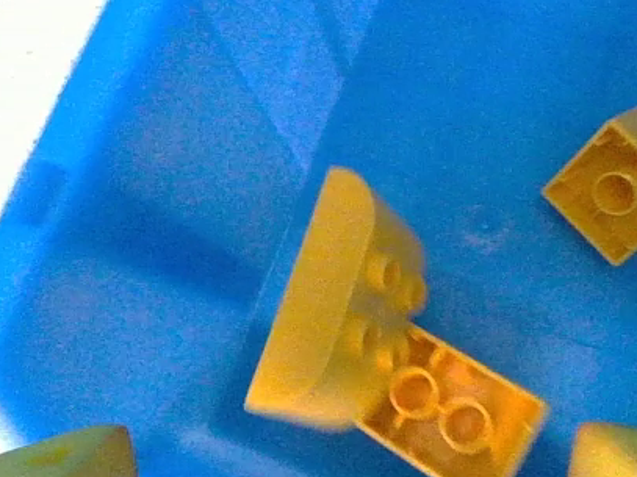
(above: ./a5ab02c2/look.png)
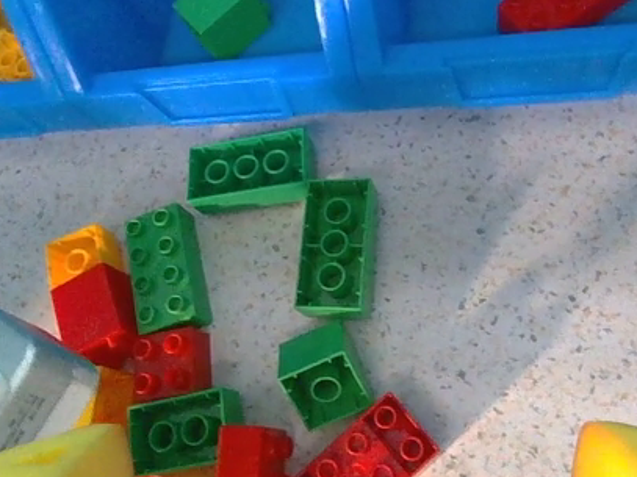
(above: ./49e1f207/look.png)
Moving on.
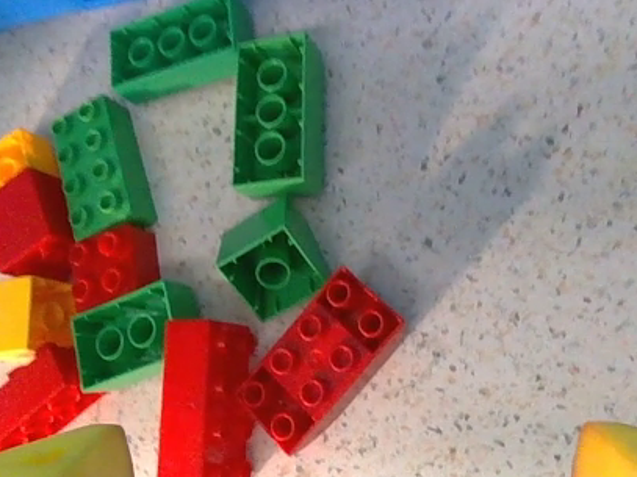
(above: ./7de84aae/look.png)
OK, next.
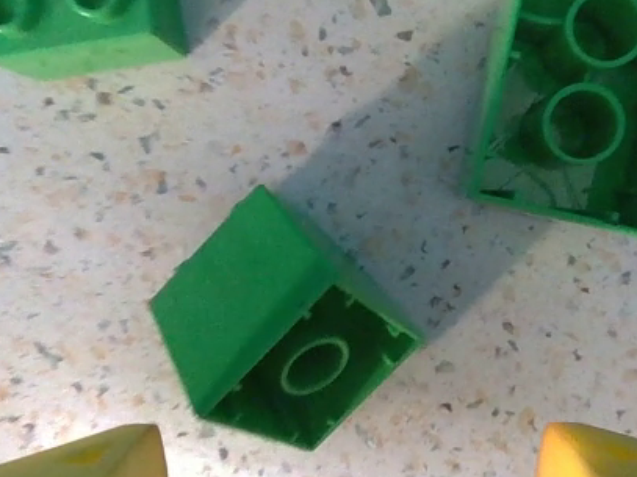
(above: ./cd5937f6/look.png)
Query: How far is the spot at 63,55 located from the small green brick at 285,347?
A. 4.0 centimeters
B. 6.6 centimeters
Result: B
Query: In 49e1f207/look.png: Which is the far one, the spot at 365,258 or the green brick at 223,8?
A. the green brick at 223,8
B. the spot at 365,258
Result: A
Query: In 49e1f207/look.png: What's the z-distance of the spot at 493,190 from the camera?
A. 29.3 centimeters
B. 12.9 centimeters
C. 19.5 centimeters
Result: A
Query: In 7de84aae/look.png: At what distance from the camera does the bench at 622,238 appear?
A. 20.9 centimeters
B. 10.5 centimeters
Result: A
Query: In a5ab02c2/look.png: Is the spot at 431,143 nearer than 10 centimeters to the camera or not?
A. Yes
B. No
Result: B
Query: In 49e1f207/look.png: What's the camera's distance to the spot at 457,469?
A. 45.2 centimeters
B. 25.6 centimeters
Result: B
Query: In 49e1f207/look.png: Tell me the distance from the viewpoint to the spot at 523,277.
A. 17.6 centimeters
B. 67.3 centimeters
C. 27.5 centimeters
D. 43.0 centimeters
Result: C
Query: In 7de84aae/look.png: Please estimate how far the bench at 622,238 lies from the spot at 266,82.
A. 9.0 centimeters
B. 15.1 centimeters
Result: B
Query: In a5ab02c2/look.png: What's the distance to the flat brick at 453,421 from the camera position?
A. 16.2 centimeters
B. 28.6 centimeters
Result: A
